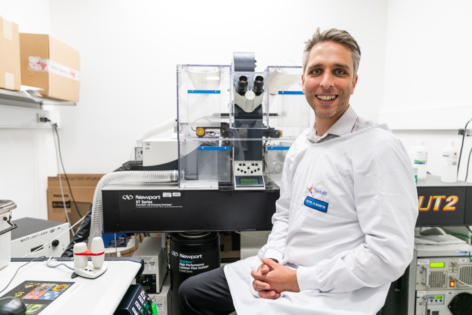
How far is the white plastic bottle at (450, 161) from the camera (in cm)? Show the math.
Opposite edges: (450, 141), (449, 182)
True size ≈ 22.9 cm
Apparent size = sqrt((450 - 449)^2 + (182 - 141)^2) = 41 px
Focal length ≈ 270 px
Distance from the camera = focal length * true size / apparent size = 270 * 22.9 / 41 = 150.8 cm
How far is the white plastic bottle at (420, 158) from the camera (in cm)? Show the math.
Opposite edges: (420, 142), (420, 179)
True size ≈ 21.7 cm
Apparent size = 179 - 142 = 37 px
Distance from the camera = focal length * true size / apparent size = 270 * 21.7 / 37 = 158.4 cm
